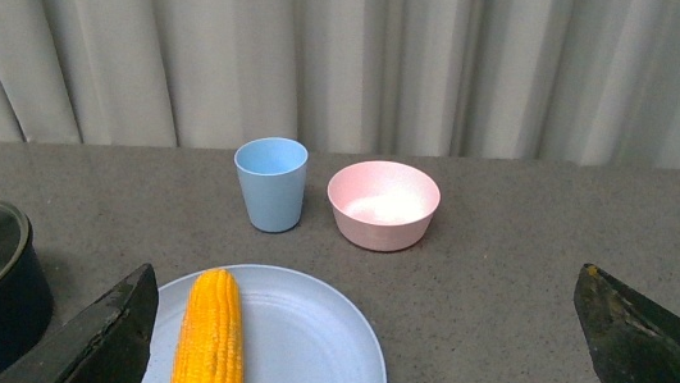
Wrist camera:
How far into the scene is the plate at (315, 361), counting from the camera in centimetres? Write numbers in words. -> forty-one centimetres
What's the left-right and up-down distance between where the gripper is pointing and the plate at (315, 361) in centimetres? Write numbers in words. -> left by one centimetre, down by twenty-eight centimetres
